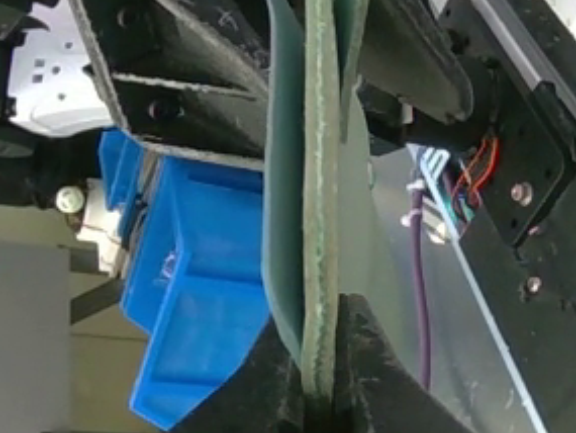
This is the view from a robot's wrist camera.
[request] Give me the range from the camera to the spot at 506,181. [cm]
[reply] 54.0cm
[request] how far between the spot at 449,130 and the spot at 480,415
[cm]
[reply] 17.8cm
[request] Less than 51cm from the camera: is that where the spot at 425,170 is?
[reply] no
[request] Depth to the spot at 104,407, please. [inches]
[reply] 101.1in
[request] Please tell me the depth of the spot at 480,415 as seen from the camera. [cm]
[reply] 53.9cm
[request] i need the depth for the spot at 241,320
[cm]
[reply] 86.8cm
